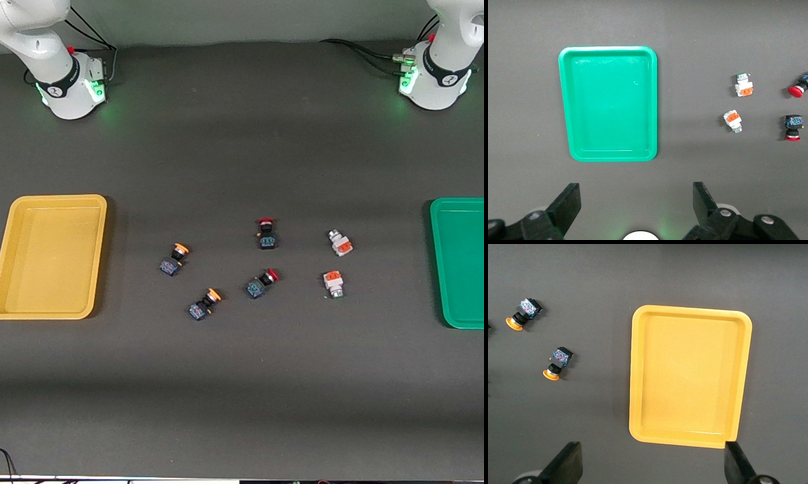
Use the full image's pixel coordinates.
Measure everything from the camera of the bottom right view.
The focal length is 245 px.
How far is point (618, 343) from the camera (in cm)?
59.3
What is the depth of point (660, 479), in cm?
67.0
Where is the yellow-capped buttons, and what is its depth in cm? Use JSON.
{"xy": [524, 313], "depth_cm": 57.7}
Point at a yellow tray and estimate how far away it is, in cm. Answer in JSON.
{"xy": [687, 376], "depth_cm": 59.7}
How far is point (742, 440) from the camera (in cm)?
62.8
